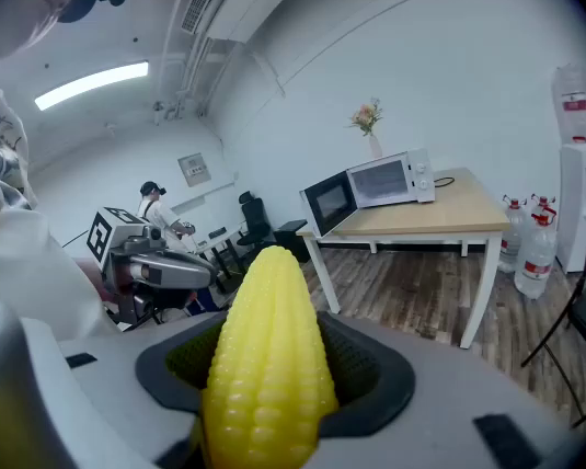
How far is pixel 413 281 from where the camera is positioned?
1221 millimetres

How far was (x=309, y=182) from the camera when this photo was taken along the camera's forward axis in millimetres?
2053

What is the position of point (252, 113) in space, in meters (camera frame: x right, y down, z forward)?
(-0.547, -1.756, 2.020)

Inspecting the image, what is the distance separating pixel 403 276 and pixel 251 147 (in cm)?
259.9

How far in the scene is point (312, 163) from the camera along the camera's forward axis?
6.193 feet

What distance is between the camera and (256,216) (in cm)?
295.5

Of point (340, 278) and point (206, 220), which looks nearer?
point (340, 278)

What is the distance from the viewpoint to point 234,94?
2006mm

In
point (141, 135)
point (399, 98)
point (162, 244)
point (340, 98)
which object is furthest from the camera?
point (141, 135)

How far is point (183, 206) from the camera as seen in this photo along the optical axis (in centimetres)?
244.2

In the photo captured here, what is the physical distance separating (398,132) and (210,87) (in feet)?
9.418

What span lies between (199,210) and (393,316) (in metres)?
3.031

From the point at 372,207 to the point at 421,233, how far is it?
15.16 inches

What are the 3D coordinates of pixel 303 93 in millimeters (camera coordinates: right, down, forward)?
(156, -1521, 1477)

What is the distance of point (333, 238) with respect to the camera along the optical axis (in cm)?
87.7

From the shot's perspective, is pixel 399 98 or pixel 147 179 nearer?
pixel 399 98

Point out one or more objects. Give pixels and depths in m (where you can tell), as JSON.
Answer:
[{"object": "corn", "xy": [267, 367]}, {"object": "microwave", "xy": [375, 184], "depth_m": 0.848}]

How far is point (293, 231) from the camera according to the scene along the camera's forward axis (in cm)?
210.8
